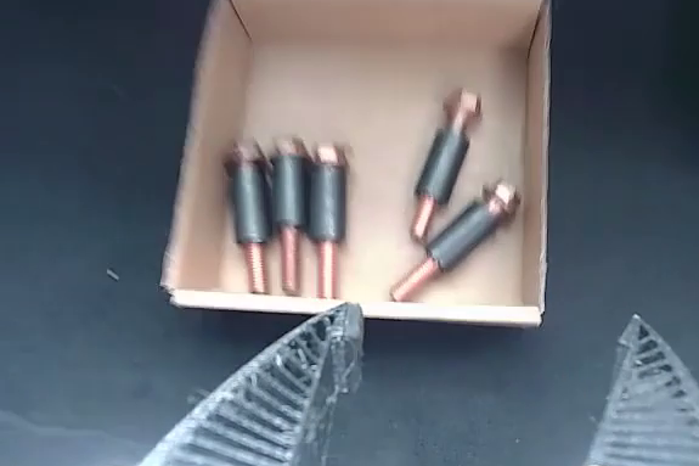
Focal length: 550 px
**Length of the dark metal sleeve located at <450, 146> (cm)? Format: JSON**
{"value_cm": 3.3}

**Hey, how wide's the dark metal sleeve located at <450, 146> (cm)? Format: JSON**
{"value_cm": 1.7}

